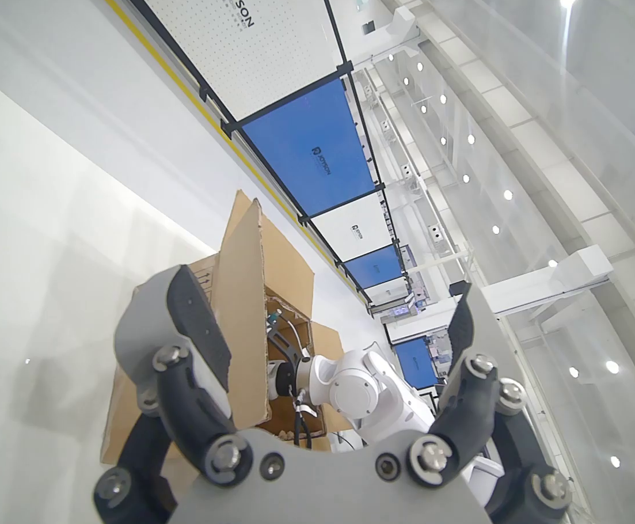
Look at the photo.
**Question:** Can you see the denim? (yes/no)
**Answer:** no

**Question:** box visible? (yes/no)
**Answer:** yes

